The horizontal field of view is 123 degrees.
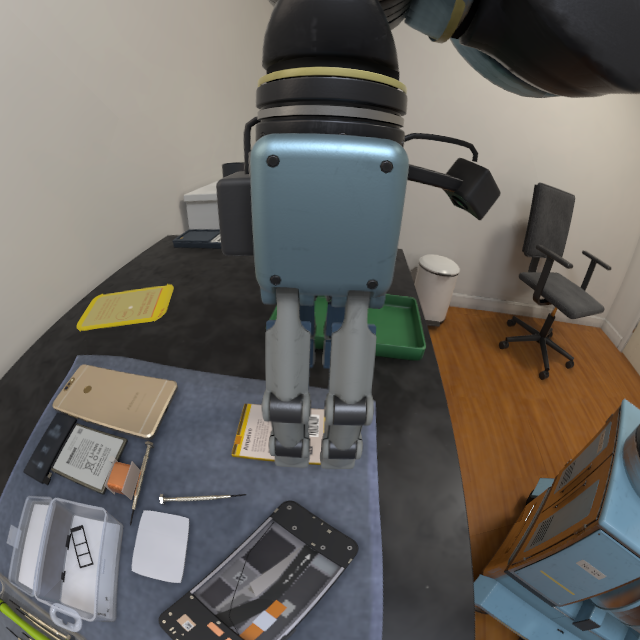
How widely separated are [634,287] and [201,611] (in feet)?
9.646

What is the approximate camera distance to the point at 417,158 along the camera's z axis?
1.441 meters

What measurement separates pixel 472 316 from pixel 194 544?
6.653 feet

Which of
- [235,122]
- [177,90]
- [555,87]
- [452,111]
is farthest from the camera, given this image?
[452,111]

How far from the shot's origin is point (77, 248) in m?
0.429

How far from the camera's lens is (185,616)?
11.3cm

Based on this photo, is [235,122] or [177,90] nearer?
[177,90]

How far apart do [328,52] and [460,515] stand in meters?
0.305

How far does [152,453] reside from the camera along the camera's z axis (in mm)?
228

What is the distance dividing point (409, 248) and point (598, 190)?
1505mm

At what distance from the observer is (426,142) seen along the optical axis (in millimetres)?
1379

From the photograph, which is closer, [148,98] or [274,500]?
[274,500]

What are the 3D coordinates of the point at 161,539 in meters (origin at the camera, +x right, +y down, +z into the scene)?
(-0.122, 0.169, 0.162)

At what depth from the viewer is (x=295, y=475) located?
22.8cm

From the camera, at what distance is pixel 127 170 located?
0.520m

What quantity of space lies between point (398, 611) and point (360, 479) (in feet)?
0.391

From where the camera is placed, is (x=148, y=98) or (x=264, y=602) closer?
(x=264, y=602)

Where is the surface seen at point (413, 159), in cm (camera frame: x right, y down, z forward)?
(52.5, -90.1, 144.8)

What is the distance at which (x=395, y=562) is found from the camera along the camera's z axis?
0.166 metres

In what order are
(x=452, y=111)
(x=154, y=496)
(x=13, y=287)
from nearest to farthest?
(x=154, y=496) < (x=13, y=287) < (x=452, y=111)

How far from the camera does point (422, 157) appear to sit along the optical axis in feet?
4.700

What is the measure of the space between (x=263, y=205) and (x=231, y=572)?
0.752 feet

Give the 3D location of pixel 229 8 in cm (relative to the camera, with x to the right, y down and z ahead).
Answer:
(-34.3, -118.0, 64.1)
